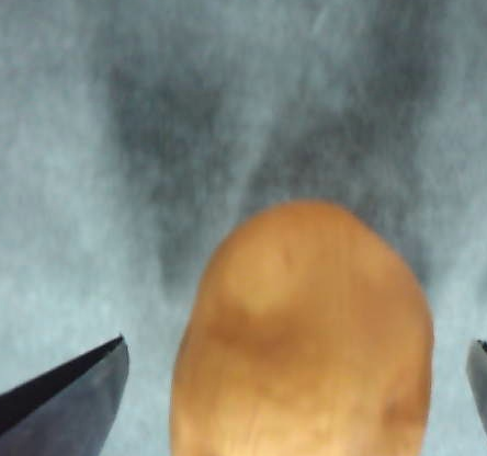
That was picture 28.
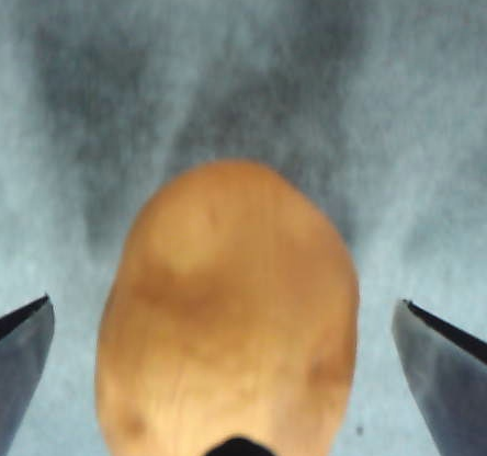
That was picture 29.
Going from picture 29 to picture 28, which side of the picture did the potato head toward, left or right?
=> right
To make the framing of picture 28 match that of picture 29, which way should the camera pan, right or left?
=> right
